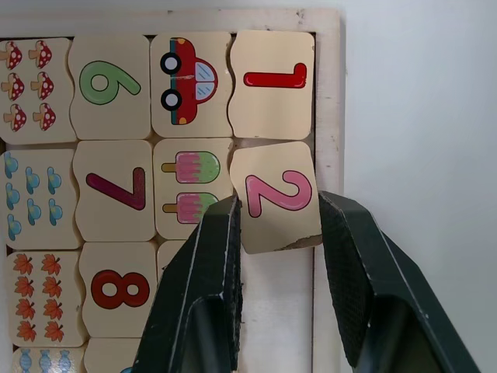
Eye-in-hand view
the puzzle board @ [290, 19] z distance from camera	4.0 in
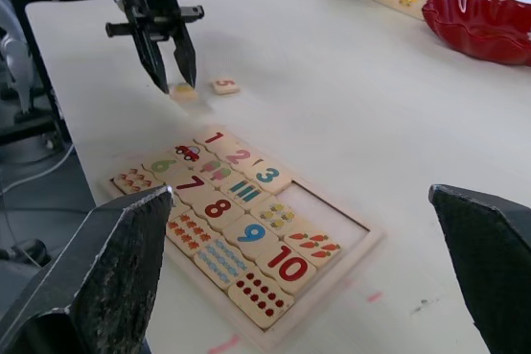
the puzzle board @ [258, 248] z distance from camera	10.3 in
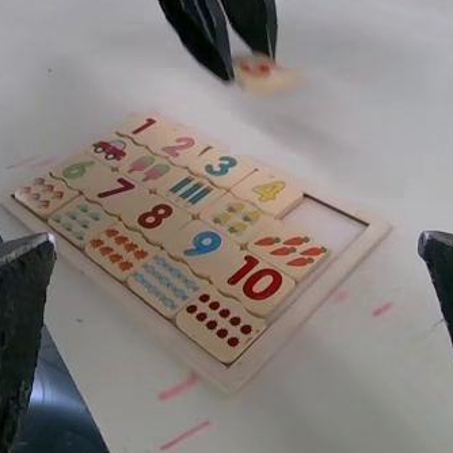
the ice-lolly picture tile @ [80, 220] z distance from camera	12.1 in
